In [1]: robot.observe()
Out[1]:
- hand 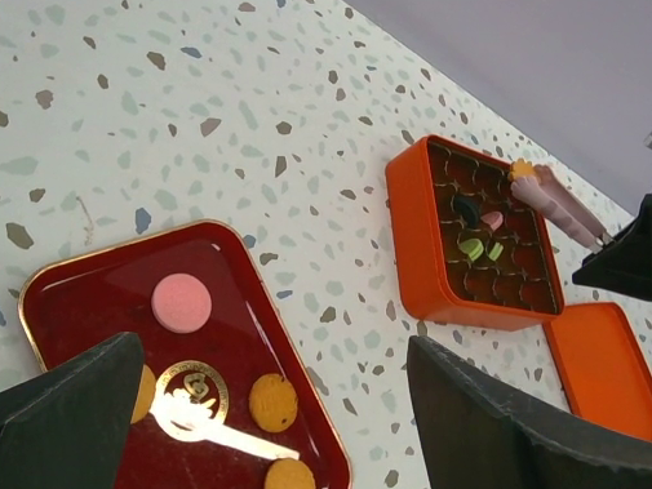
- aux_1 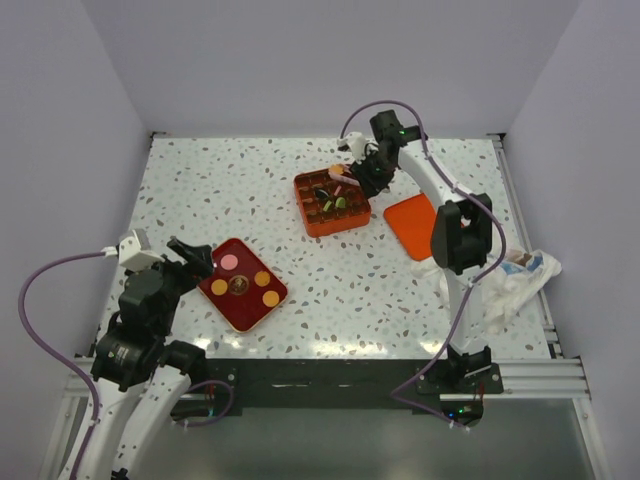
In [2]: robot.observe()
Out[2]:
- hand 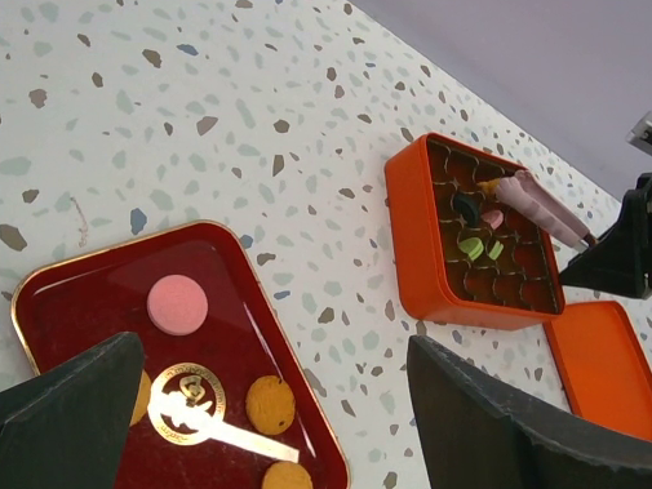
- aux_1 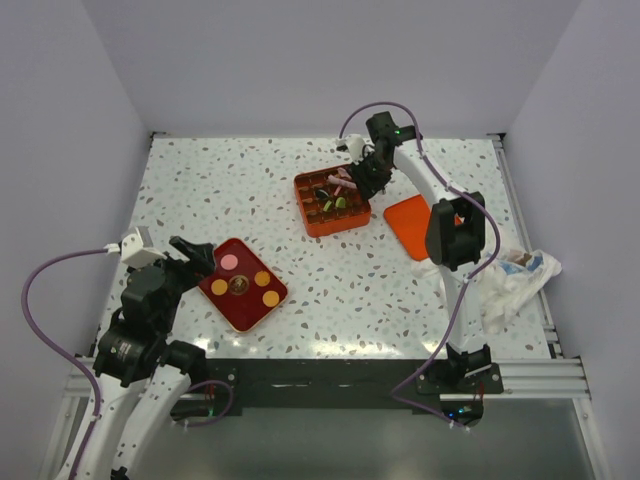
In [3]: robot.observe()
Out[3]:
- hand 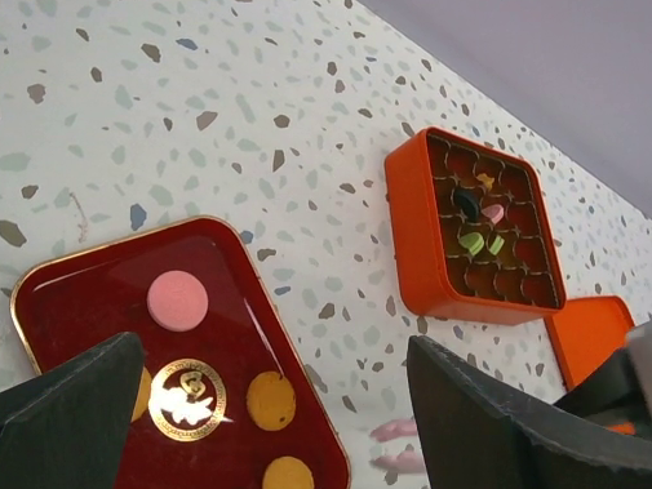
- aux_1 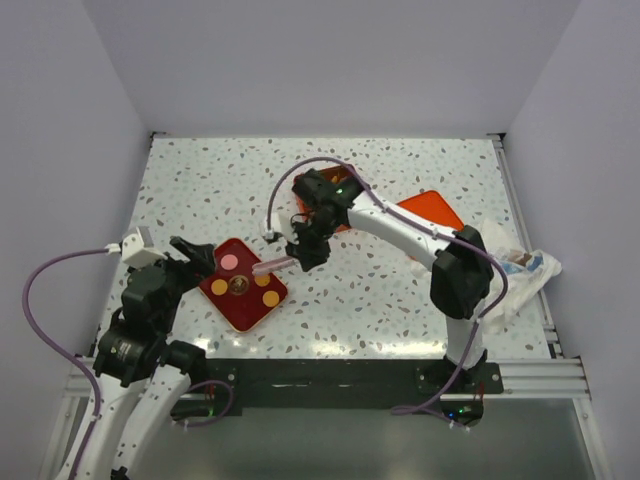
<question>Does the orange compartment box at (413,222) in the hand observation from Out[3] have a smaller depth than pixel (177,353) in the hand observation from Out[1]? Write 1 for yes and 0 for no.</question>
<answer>0</answer>
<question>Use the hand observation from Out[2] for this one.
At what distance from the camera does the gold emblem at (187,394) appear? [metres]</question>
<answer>roughly 0.343 meters</answer>
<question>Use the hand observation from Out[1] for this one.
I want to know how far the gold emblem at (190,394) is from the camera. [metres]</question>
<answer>roughly 0.345 meters</answer>
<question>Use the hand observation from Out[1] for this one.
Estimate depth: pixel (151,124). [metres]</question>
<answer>roughly 0.414 meters</answer>
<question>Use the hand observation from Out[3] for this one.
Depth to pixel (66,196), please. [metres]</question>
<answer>roughly 0.347 meters</answer>
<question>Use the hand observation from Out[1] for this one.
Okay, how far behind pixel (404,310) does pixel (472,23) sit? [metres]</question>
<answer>roughly 0.171 meters</answer>
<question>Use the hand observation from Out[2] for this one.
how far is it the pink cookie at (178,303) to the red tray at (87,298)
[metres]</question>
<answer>roughly 0.062 meters</answer>
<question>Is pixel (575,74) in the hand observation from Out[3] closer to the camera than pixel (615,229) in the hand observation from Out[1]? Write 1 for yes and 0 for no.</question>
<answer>1</answer>
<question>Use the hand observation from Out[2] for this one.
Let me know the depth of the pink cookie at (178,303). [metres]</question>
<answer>roughly 0.358 meters</answer>
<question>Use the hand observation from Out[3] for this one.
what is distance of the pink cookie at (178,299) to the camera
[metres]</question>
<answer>roughly 0.359 meters</answer>
